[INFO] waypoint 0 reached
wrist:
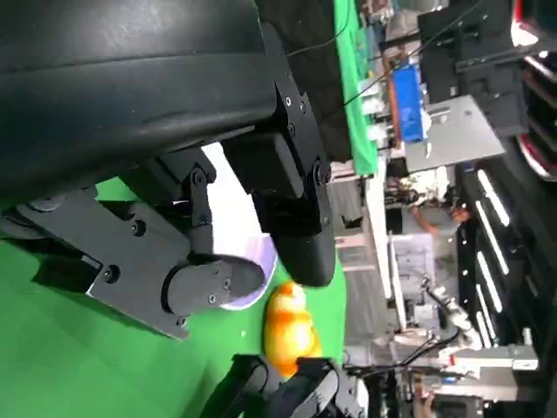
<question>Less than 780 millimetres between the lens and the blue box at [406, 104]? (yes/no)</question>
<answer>no</answer>
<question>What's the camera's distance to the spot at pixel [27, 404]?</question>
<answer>Its depth is about 142 millimetres.</answer>
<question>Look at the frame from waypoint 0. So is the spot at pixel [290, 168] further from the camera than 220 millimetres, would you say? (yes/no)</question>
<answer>no</answer>
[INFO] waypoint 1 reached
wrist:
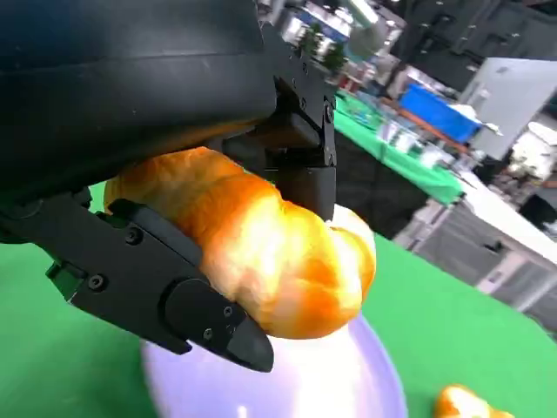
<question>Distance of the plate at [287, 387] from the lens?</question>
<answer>Depth: 236 millimetres.</answer>
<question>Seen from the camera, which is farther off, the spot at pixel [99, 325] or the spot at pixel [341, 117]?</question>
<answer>The spot at pixel [341, 117] is deeper.</answer>
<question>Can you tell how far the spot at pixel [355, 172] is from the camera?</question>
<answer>The camera is 992 millimetres from the spot at pixel [355, 172].</answer>
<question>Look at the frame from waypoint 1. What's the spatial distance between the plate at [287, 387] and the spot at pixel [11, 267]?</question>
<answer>They're about 194 millimetres apart.</answer>
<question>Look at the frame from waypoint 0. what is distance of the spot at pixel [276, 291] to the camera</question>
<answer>That's 401 millimetres.</answer>
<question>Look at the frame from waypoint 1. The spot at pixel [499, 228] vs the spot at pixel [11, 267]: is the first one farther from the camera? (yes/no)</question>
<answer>yes</answer>
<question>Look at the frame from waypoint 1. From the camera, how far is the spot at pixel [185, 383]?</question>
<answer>I'd estimate 201 millimetres.</answer>
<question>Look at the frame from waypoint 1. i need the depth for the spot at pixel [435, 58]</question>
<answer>Roughly 2272 millimetres from the viewpoint.</answer>
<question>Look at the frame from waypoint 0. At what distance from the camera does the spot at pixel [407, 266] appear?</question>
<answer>The camera is 4414 millimetres from the spot at pixel [407, 266].</answer>
